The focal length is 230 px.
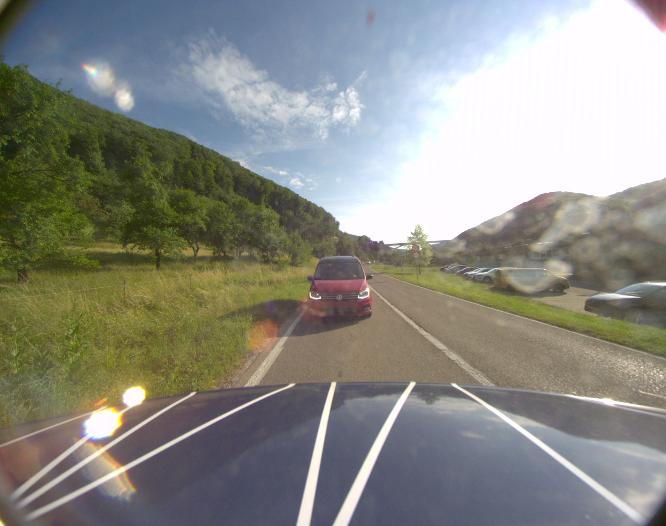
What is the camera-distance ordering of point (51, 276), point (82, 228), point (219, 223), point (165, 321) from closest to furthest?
point (165, 321) → point (82, 228) → point (51, 276) → point (219, 223)

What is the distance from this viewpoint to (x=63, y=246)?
11614 mm

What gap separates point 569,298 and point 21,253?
3106 centimetres

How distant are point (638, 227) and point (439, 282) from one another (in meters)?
19.9

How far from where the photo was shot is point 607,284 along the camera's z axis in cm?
2215

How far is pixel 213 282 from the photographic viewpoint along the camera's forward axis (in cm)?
1254

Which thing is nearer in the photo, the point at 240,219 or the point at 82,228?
the point at 82,228

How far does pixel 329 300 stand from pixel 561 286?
71.4ft

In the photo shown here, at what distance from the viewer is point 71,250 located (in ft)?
40.9

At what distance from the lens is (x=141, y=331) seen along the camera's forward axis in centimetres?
535

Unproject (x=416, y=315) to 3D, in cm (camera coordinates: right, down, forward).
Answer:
(256, 155, 725)

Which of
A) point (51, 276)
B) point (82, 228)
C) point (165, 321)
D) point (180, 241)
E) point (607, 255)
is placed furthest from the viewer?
point (607, 255)

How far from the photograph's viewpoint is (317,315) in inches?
229

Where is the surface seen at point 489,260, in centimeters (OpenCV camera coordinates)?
(4384, -134, 6605)

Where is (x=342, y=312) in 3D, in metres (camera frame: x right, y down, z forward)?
(0.21, 1.18, 5.91)

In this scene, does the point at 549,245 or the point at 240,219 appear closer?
the point at 240,219

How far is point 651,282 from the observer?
1982 cm

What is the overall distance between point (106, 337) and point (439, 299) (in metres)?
10.6

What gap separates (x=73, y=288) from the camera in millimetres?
11463

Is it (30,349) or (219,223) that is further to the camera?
(219,223)

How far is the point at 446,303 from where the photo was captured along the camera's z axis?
9143 mm

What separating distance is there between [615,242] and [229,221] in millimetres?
40486

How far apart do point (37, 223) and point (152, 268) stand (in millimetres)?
12364
